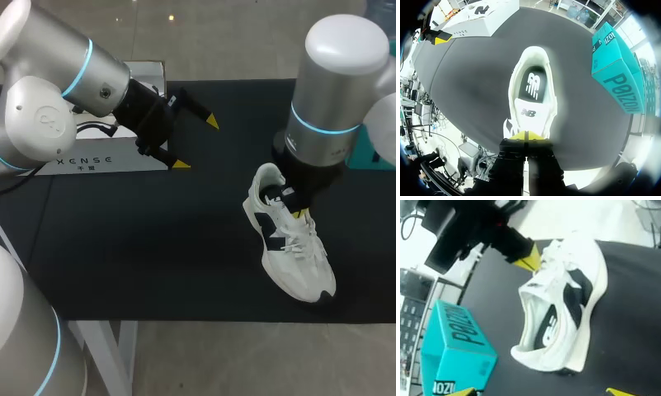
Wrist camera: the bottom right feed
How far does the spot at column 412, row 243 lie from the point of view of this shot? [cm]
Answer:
Looks like 232.3 cm.
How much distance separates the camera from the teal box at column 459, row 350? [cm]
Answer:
Depth: 40.4 cm.
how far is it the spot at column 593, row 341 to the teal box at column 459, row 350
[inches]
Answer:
approx 12.4 in
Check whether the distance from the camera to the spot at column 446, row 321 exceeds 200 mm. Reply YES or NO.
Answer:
YES
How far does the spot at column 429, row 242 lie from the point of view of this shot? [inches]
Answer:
97.4 in, roughly.
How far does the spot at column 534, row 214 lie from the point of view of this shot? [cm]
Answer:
Maybe 240.2 cm.
